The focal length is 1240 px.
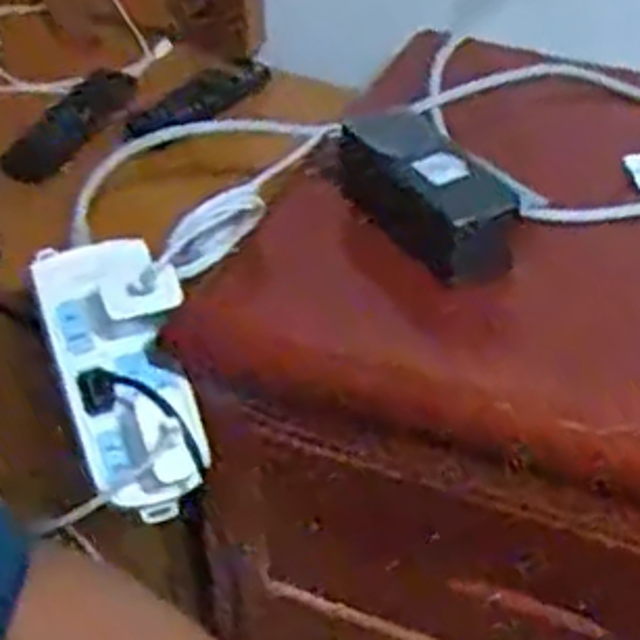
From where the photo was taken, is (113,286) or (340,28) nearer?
(113,286)

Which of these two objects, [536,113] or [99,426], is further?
[536,113]

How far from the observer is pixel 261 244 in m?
0.780

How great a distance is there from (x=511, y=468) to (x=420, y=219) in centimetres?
16.7

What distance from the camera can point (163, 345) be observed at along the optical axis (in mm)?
766

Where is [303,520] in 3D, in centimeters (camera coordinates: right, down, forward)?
(-1.1, 13.4, 82.7)

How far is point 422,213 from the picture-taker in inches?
30.14

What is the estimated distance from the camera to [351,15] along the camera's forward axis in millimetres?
1633

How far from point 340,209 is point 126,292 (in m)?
0.143

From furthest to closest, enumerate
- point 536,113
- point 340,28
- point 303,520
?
1. point 340,28
2. point 536,113
3. point 303,520

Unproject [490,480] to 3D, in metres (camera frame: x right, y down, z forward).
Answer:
(0.110, 0.103, 0.788)

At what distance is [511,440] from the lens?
0.773 meters

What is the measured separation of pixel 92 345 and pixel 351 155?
203mm

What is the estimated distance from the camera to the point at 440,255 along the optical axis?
2.527 feet

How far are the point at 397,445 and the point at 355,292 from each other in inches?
4.13

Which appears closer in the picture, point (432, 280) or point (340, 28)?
point (432, 280)

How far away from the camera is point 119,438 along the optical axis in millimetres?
756

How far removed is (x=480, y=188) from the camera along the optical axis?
76.3 cm

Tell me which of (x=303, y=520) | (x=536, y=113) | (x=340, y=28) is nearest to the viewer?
(x=303, y=520)

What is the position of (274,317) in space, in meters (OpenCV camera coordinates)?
(-0.028, -0.001, 0.761)

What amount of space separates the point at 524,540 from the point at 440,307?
16.7 cm

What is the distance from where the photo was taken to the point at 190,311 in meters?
0.758

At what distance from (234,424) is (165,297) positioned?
0.330 feet
